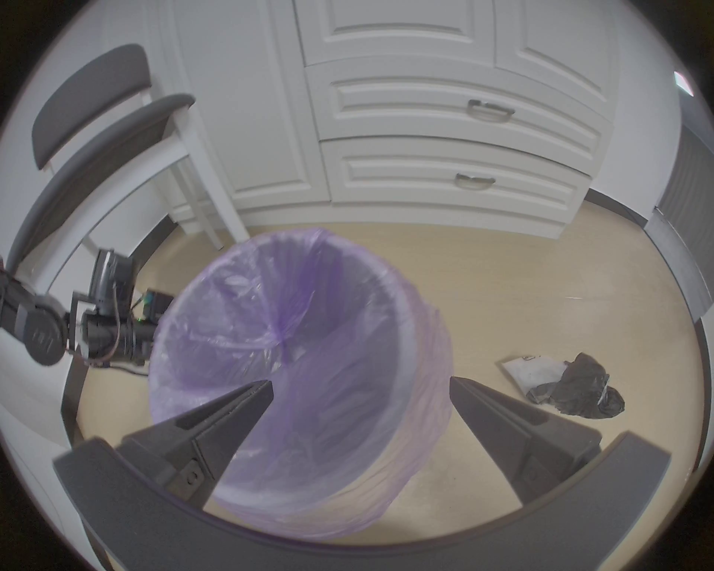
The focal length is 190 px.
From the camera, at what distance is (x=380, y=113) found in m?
0.34

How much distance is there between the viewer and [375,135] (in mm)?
379

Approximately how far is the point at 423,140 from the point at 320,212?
0.36 m

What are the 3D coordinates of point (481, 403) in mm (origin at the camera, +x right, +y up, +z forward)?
(50, -48, 63)

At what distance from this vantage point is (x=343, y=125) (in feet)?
1.20

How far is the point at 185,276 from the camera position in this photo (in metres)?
0.55

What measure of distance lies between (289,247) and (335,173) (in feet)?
1.23

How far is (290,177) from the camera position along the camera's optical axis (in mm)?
492

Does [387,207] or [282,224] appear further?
[282,224]

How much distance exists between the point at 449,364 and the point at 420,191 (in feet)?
1.41

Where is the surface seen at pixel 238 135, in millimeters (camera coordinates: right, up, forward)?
(-323, 411, 388)

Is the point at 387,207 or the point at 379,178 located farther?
the point at 387,207

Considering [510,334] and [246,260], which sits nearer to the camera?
[246,260]

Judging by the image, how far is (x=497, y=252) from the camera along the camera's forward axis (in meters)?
0.47

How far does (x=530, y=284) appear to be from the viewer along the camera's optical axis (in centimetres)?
39.9

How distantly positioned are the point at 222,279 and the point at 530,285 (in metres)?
0.63

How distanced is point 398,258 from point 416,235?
0.11 metres

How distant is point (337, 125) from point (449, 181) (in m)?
0.31

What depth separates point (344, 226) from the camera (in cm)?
60.0

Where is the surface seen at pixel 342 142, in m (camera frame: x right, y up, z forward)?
(-0.036, 0.349, 0.403)

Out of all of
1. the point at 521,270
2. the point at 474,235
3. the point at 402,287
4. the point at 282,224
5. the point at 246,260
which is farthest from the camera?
the point at 282,224

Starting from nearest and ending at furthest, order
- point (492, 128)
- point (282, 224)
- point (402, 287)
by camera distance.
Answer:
1. point (402, 287)
2. point (492, 128)
3. point (282, 224)

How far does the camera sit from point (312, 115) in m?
0.35
